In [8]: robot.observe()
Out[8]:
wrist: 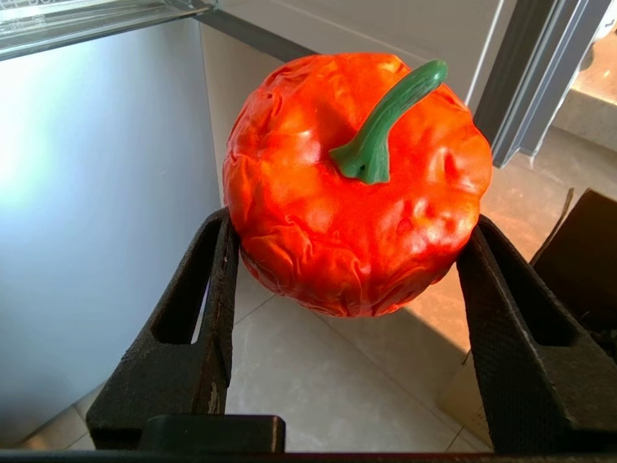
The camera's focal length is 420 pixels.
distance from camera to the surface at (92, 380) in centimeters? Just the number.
99.4
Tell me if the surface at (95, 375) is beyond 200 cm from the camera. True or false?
False
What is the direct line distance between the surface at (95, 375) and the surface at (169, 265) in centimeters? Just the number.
31.4
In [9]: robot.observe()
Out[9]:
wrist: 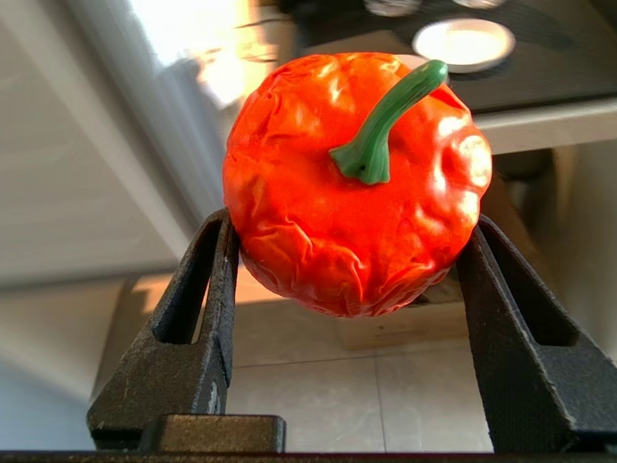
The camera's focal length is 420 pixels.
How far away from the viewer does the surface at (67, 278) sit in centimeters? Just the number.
49.4
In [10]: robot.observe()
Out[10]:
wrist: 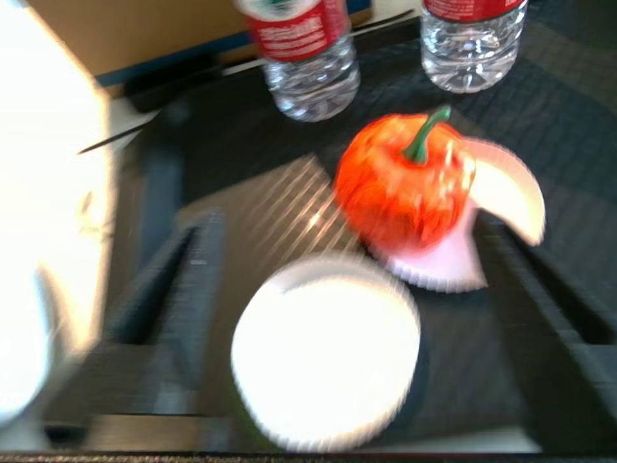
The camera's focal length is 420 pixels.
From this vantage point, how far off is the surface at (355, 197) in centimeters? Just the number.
23.6
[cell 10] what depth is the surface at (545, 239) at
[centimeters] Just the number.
24.9
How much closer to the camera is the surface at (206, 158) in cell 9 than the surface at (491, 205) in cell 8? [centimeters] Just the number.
107.5
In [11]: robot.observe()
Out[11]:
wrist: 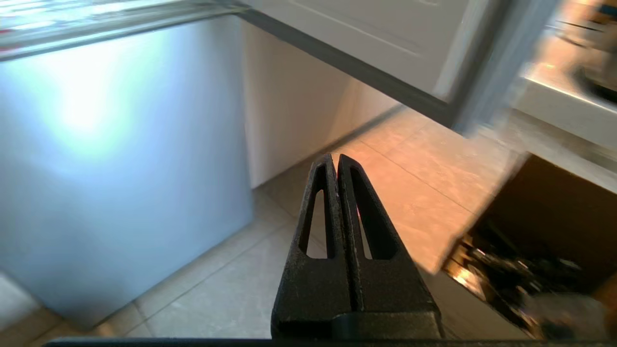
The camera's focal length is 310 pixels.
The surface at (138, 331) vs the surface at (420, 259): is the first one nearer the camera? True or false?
True
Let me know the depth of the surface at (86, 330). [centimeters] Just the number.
92.0
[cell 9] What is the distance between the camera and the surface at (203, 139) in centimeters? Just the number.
41.7
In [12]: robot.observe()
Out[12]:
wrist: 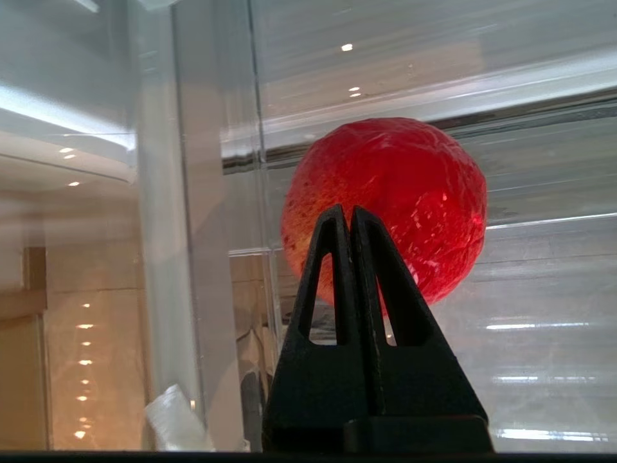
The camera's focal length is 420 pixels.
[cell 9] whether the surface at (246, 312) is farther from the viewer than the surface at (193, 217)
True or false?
True
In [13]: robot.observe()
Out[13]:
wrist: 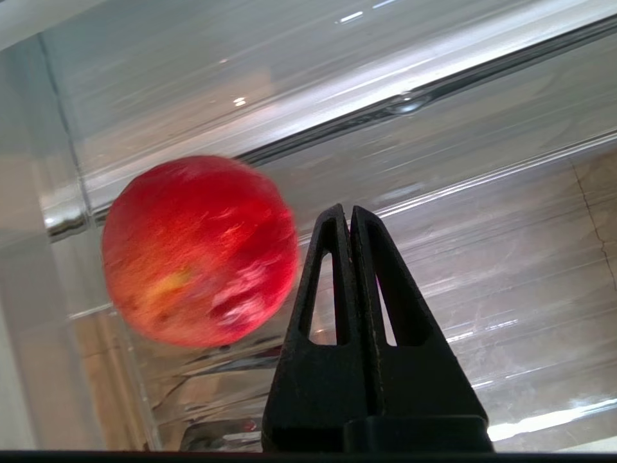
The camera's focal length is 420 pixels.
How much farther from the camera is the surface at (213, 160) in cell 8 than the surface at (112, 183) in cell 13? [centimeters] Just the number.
68.2
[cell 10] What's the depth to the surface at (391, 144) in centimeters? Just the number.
22.9
